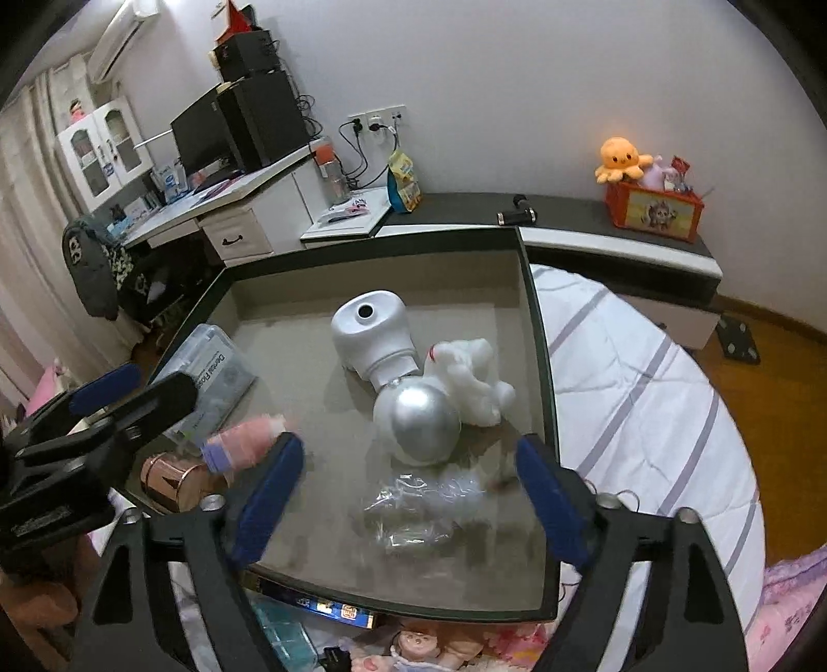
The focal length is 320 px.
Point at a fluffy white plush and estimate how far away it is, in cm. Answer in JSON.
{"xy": [476, 378], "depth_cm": 14.7}
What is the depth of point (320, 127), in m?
1.054
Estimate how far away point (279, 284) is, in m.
0.280
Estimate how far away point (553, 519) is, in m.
0.072
